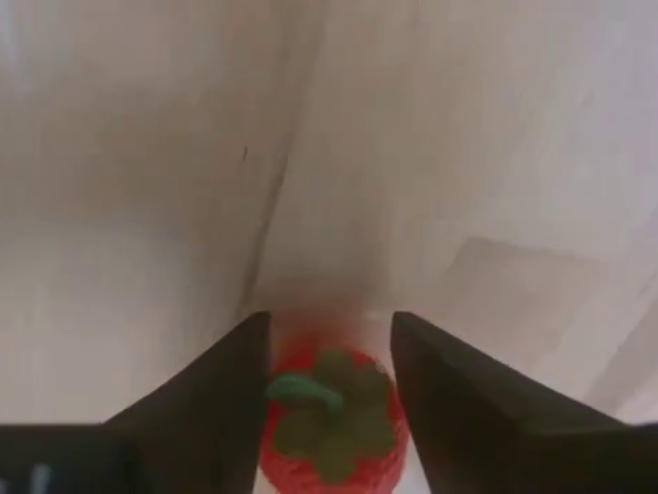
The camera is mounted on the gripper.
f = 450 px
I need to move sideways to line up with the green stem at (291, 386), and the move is 1.2 cm to the left.
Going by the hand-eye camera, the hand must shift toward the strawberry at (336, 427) down.
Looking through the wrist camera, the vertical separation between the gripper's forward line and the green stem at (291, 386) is 0.5 cm down.
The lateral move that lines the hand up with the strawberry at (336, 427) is 0.2 cm to the left.
